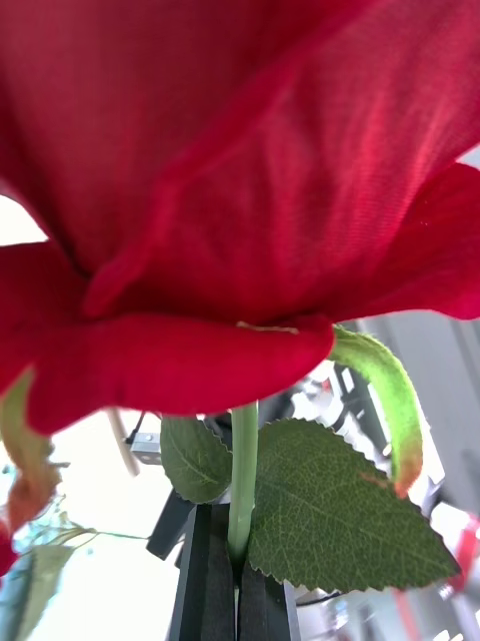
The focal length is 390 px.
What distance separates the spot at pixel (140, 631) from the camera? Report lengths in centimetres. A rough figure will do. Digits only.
55

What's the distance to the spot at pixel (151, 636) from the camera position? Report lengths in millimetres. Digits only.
571

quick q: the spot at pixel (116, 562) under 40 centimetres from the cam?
no

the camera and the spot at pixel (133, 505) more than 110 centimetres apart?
no

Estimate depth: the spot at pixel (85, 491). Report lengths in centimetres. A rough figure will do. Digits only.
54

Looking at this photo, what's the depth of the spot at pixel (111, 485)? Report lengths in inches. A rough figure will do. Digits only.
24

